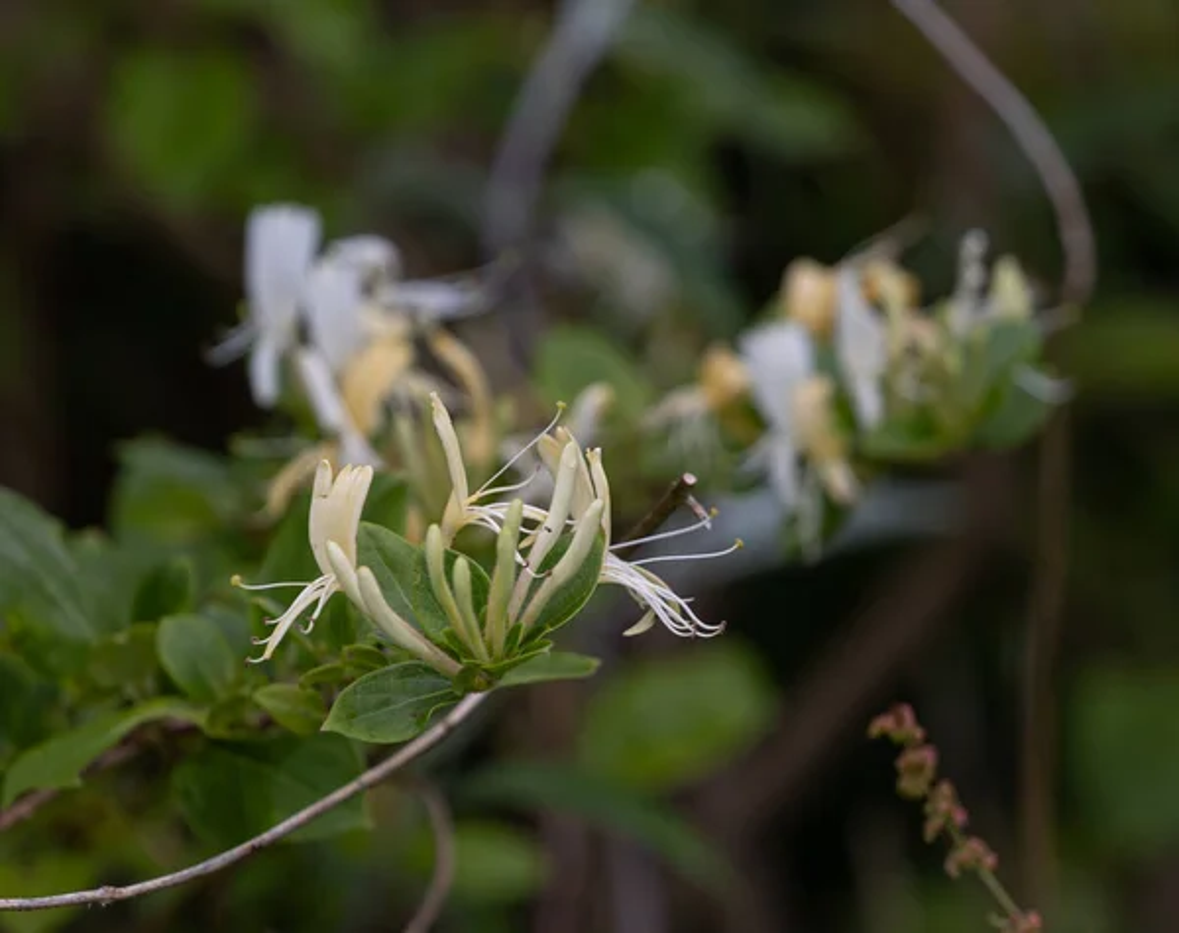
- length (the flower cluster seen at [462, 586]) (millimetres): 57
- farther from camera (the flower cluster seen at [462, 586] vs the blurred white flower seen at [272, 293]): blurred white flower
